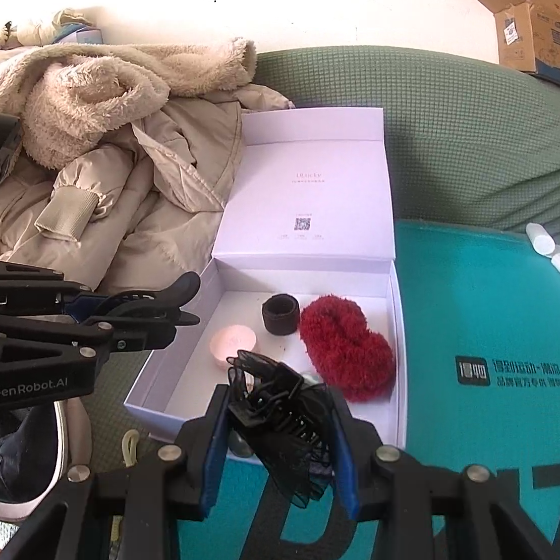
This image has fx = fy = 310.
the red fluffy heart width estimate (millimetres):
60
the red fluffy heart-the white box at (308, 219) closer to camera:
red fluffy heart
